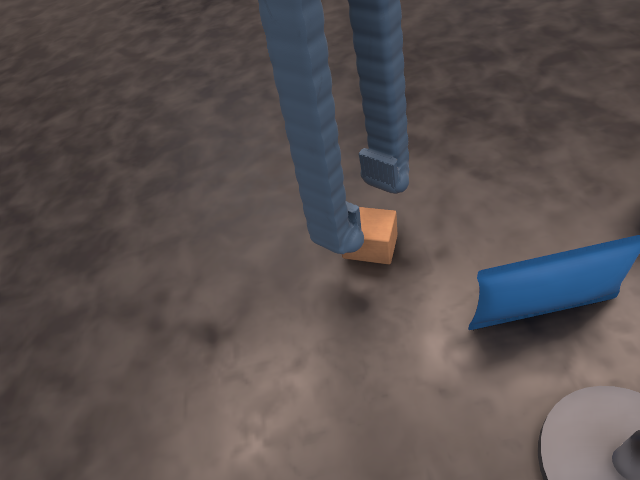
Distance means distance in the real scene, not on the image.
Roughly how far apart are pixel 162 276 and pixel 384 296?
0.237 meters

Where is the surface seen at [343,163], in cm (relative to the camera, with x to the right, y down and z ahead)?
(2.8, -9.3, 57.1)

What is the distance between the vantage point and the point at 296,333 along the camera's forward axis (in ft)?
1.425

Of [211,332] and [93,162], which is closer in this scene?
[211,332]

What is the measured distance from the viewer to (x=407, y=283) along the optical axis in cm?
44.9

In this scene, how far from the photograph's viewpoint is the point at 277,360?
16.55 inches

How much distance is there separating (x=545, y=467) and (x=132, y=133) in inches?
25.15

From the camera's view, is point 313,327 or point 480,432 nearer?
point 480,432

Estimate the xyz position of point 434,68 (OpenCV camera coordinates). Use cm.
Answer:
(16.2, -24.2, 66.6)

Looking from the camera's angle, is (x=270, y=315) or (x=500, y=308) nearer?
(x=500, y=308)

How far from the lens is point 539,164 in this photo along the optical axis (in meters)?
0.519

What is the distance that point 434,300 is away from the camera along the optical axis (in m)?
0.433

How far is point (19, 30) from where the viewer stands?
994mm

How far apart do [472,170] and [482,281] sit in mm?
215

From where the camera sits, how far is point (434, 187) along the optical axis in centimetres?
52.2

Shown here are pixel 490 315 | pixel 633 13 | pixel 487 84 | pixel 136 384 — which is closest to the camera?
pixel 490 315

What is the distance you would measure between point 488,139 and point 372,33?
273 millimetres

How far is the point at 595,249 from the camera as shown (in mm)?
343

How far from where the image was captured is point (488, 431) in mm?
356

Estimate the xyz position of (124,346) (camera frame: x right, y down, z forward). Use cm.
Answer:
(-18.9, 10.3, 45.5)

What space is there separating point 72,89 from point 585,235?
795 mm

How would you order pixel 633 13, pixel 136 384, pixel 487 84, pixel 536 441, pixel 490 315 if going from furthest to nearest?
pixel 633 13, pixel 487 84, pixel 136 384, pixel 490 315, pixel 536 441
